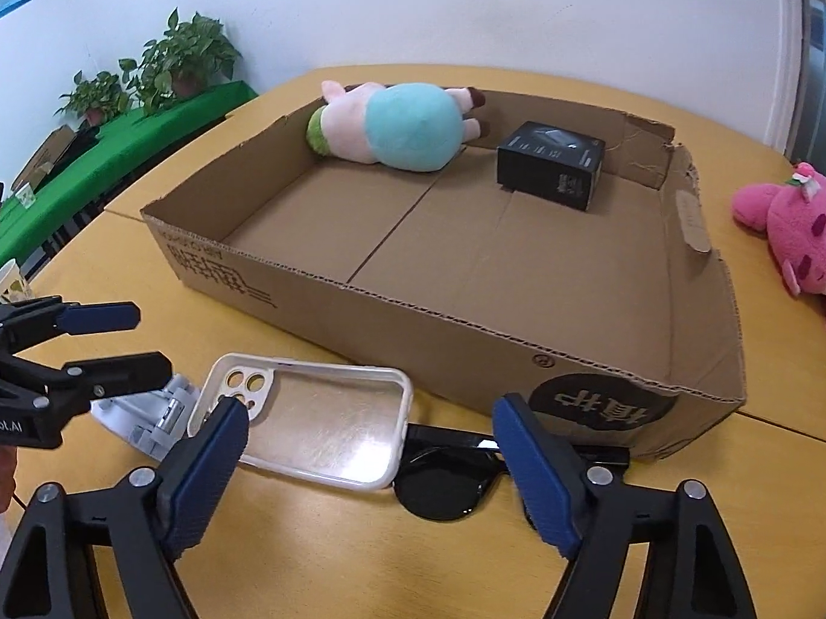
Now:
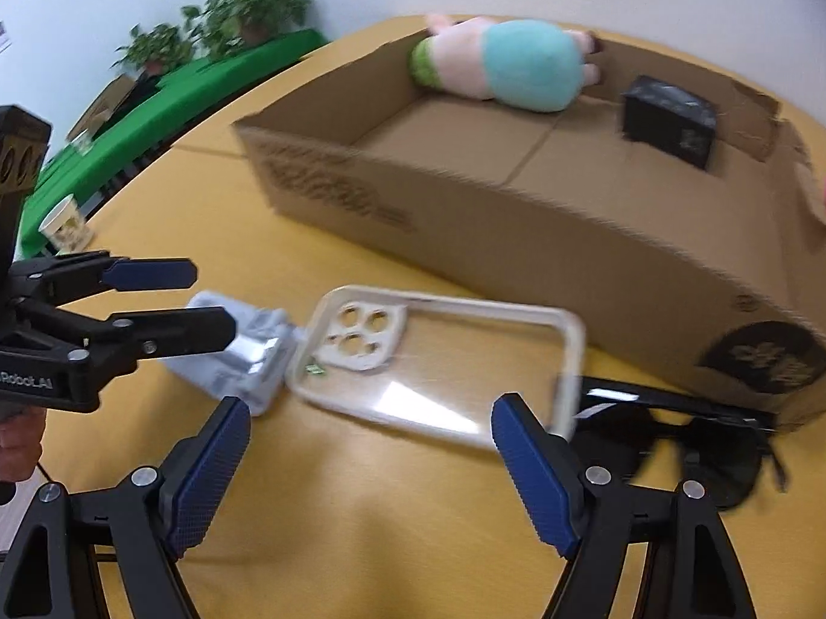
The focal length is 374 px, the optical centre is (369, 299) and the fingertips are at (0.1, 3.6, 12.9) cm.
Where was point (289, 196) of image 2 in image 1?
[190, 273]
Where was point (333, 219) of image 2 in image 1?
[224, 294]
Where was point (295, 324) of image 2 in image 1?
[193, 386]
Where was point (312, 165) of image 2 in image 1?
[198, 253]
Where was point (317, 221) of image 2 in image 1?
[212, 293]
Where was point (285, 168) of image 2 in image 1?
[181, 252]
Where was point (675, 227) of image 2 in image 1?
[538, 275]
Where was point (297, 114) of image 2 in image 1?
[196, 198]
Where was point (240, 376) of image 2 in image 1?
[150, 429]
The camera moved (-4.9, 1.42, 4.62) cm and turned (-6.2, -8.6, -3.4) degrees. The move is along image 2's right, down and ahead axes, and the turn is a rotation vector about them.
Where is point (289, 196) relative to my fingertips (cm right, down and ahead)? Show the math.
Match in image 1: (190, 273)
Lens distortion: too large to triangulate
Estimated depth ≈ 27.8 cm
Right of the camera ≈ -6.2 cm
Down from the camera ≈ -8.0 cm
Offset = (right, down, depth) − fingertips = (-6.2, -8.0, 27.8) − (0.1, 3.6, 12.9) = (-6.3, -11.6, 14.9) cm
Is that point where the fingertips would close? no
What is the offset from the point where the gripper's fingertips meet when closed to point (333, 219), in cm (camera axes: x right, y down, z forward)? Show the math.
Match in image 1: (224, 294)
Lens distortion: too large to triangulate
Estimated depth ≈ 26.0 cm
Right of the camera = (x − centre x) × depth ÷ focal length = (333 − 369) × 26.0 ÷ 374 = -2.5 cm
Down from the camera = (y − centre y) × depth ÷ focal length = (219 − 299) × 26.0 ÷ 374 = -5.6 cm
Offset = (right, down, depth) − fingertips = (-2.5, -5.6, 26.0) − (0.1, 3.6, 12.9) = (-2.6, -9.2, 13.1) cm
Is that point where the fingertips would close? no
